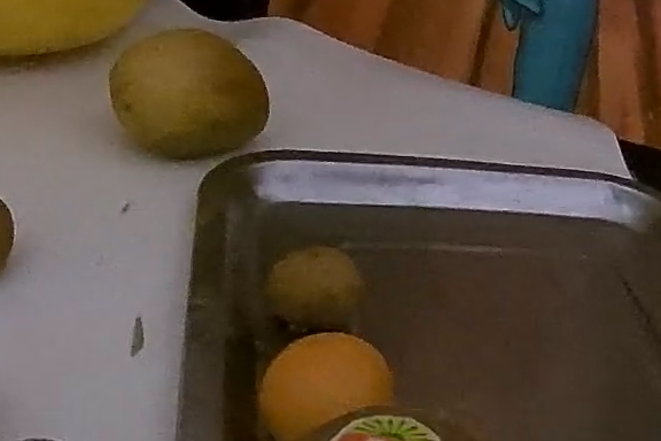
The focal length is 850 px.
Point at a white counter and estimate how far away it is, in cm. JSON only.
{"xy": [100, 190], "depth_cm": 31.7}
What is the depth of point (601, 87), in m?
0.78
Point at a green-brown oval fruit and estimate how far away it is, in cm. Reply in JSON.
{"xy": [188, 92], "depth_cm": 32.8}
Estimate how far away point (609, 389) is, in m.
0.28
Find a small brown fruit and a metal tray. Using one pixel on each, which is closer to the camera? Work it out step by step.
Small brown fruit: at (315, 287), depth ≈ 26.0 cm
Metal tray: at (490, 201), depth ≈ 35.8 cm
Compare the depths: 26.0 < 35.8
Closer to the camera: small brown fruit
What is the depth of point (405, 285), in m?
0.30
